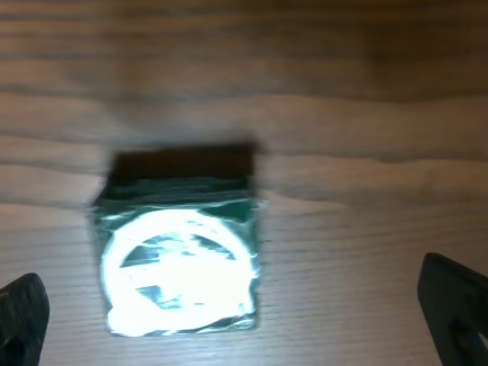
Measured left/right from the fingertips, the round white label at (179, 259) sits 1.6 cm left.
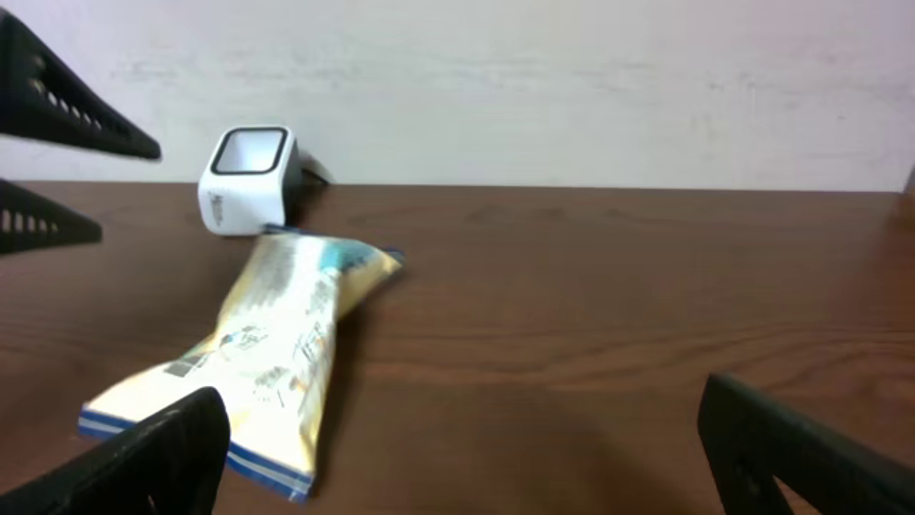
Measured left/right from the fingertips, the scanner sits 21.4 cm left.
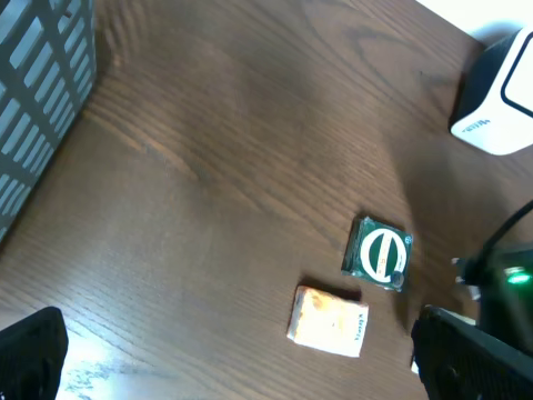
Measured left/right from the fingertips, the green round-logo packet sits 15.3 cm right.
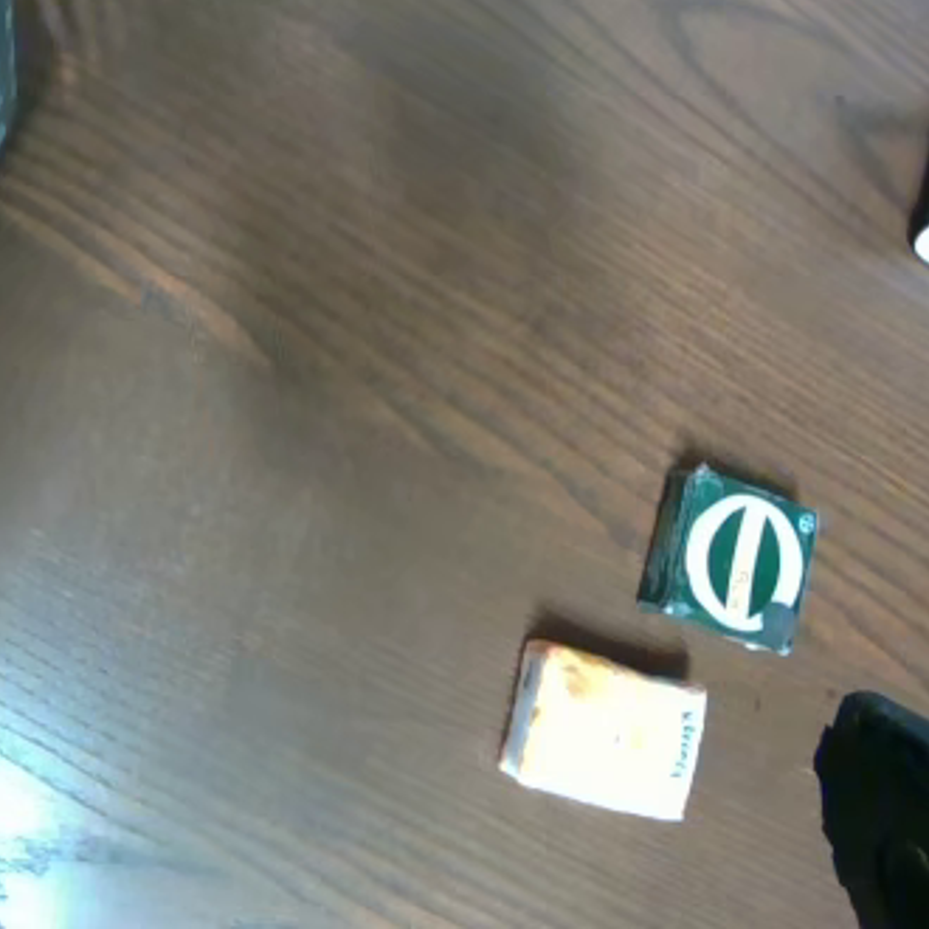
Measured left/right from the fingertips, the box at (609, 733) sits 9.1 cm right.
